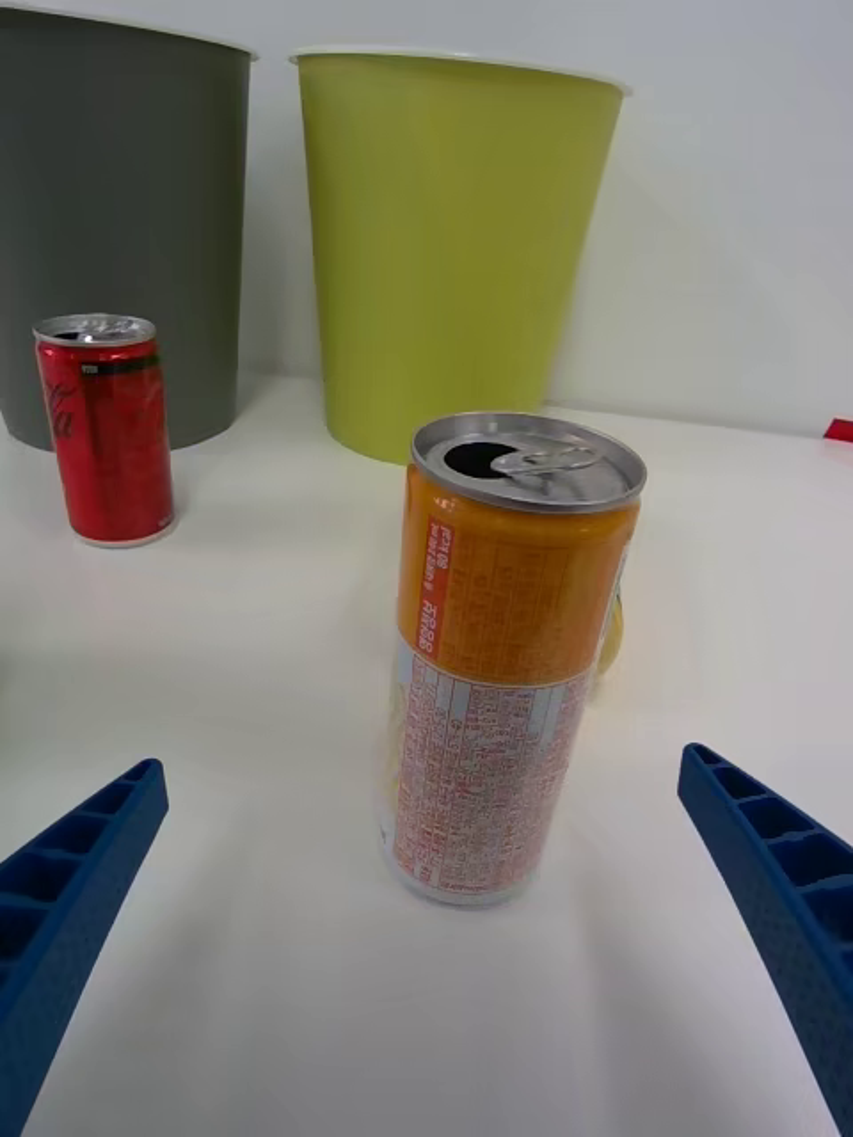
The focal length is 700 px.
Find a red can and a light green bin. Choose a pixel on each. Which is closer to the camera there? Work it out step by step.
Red can: at (107, 429), depth ≈ 32.2 cm
Light green bin: at (446, 251), depth ≈ 39.5 cm
Comparison: 32.2 < 39.5
Closer to the camera: red can
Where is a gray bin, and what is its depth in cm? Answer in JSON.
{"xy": [114, 224], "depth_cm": 37.3}
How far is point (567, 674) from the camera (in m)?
0.16
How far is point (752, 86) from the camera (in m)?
0.48
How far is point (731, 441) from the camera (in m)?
0.58
